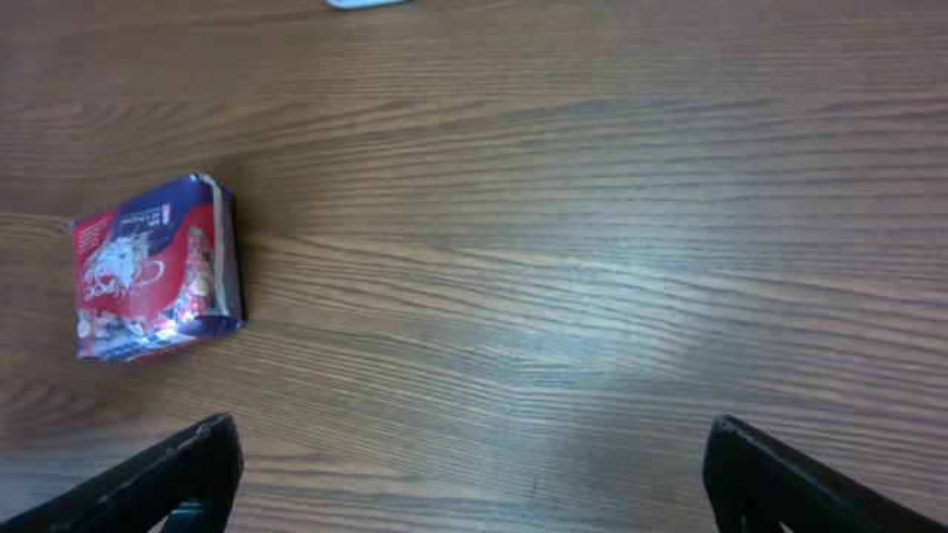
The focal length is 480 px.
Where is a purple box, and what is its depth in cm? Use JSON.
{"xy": [153, 246], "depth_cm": 36.0}
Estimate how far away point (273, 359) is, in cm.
38.3
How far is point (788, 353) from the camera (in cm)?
28.8
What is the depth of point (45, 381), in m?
0.444
